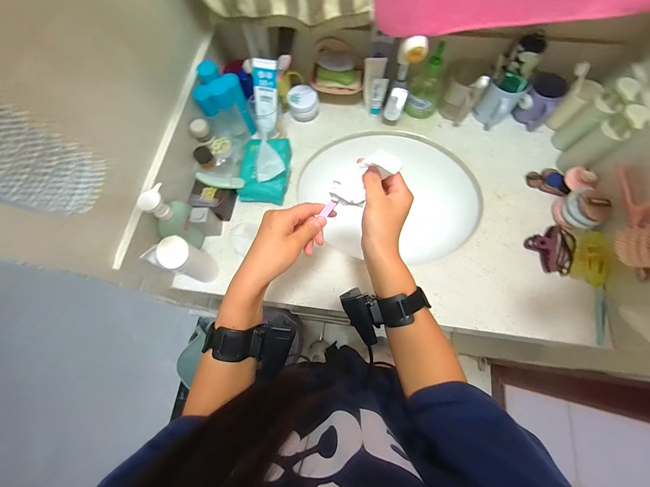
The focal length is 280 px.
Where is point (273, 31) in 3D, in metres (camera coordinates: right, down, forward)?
(-0.113, -0.466, 0.606)

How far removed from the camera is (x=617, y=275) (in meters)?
0.526

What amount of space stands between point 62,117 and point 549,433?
144.7 cm

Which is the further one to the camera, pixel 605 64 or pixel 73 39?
pixel 605 64

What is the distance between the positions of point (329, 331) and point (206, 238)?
84.3 cm

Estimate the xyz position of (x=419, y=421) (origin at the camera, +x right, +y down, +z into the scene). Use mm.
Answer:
(98, 184, 286)

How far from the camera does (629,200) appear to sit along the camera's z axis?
0.507 m

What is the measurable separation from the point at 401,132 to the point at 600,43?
0.417m

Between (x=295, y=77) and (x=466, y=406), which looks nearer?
(x=466, y=406)

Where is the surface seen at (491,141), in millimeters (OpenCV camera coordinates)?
(412, -253, 682)

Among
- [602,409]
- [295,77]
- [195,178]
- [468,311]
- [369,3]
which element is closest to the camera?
[369,3]

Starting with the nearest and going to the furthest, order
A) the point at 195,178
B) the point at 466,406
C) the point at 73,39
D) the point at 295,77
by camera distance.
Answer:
the point at 466,406 → the point at 73,39 → the point at 195,178 → the point at 295,77

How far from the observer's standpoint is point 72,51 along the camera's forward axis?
378 millimetres

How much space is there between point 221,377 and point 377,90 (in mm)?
652

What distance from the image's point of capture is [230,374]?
309 millimetres

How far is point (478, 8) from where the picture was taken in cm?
42.6

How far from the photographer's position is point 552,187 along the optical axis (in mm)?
618

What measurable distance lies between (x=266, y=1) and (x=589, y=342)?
2.783 feet

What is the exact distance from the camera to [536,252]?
22.85 inches

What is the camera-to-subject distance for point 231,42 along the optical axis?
0.668 metres

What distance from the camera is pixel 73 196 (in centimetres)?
26.1

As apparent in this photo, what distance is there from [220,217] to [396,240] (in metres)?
0.435
